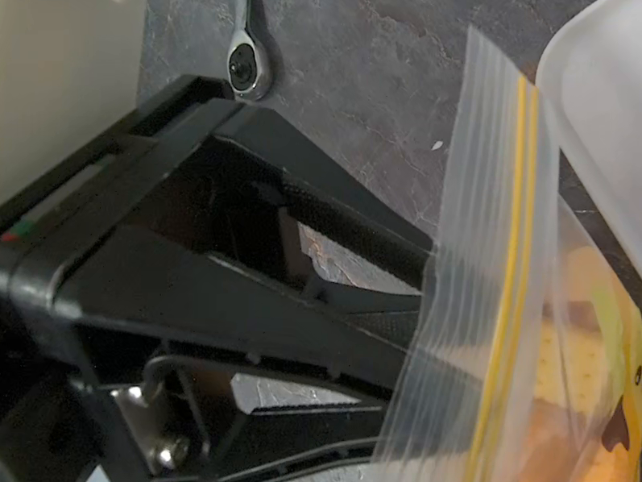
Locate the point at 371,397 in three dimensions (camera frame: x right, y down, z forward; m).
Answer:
(0.011, 0.031, 0.114)

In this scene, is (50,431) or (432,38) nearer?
(50,431)

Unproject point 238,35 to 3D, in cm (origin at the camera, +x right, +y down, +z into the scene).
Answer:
(-4.9, -12.3, 36.3)

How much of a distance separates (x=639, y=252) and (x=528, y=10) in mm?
136

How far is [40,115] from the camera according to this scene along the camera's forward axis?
11.6 centimetres

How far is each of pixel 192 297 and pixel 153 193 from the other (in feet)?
0.083

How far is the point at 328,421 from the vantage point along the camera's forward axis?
0.127m

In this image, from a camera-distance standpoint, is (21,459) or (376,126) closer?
(21,459)

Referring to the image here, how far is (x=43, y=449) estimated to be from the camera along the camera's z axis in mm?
117

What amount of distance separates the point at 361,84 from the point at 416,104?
0.040 m

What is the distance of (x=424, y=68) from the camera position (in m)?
0.306

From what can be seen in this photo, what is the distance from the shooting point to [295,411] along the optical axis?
0.432 feet

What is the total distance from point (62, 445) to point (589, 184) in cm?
22.0

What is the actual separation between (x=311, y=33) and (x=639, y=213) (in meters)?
0.225

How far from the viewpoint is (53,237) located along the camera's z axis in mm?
110

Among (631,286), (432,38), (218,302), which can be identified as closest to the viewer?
(218,302)

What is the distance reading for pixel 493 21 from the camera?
11.32 inches

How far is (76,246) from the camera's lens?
108 millimetres

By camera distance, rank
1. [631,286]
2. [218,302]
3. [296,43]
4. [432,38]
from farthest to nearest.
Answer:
1. [296,43]
2. [432,38]
3. [631,286]
4. [218,302]

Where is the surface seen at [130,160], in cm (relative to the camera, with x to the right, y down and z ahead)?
(-4.0, -1.6, 12.7)

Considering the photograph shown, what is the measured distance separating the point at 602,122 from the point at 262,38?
22.8cm

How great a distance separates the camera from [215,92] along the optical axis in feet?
0.534
